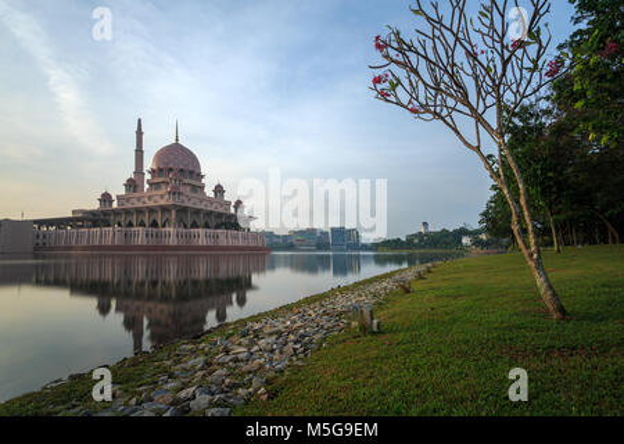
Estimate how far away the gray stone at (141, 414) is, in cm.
428.1
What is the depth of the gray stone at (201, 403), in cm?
433.6
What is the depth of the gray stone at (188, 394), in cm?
475.8
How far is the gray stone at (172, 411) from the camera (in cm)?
416.2
